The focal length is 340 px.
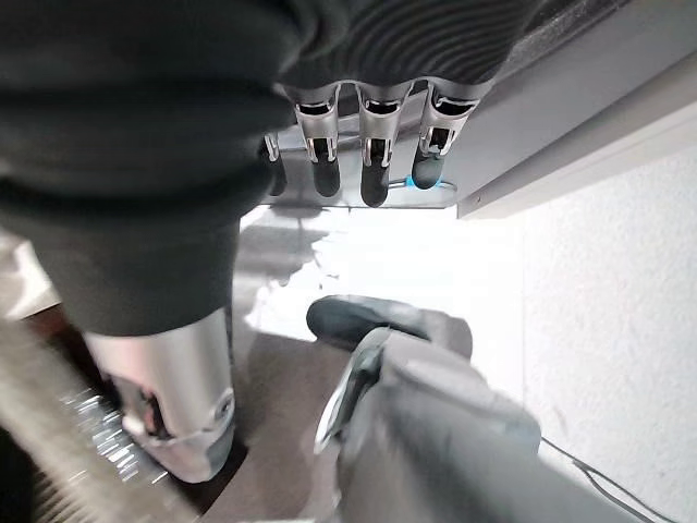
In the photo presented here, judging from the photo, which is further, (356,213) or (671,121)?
(356,213)

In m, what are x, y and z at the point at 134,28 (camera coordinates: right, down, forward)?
(-0.022, -0.028, 0.038)

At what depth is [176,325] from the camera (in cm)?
7.3

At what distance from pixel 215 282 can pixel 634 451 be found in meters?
0.680

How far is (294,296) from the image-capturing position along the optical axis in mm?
510

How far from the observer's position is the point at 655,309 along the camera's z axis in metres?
0.507

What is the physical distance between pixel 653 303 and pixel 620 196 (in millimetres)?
166

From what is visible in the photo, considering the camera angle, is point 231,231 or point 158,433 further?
point 158,433

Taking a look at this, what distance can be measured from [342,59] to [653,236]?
0.651 meters

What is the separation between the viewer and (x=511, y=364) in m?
0.501

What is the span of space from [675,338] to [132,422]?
702 mm

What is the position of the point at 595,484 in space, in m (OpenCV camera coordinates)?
(0.380, 0.297, 0.494)

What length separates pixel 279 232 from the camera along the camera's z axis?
1.688 feet

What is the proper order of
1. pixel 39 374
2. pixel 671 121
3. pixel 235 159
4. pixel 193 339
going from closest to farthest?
pixel 235 159, pixel 193 339, pixel 39 374, pixel 671 121

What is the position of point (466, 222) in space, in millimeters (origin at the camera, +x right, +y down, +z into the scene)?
(200, -82, 511)

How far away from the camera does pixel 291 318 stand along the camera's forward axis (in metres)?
0.507

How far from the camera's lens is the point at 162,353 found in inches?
3.00

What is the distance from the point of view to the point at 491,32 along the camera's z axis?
6.5 centimetres

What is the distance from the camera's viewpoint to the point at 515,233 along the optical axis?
509 mm

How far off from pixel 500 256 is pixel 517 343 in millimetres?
129

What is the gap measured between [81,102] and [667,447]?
2.456 ft

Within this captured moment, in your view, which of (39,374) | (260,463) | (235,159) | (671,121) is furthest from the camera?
(260,463)

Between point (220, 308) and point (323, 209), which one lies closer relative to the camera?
point (220, 308)
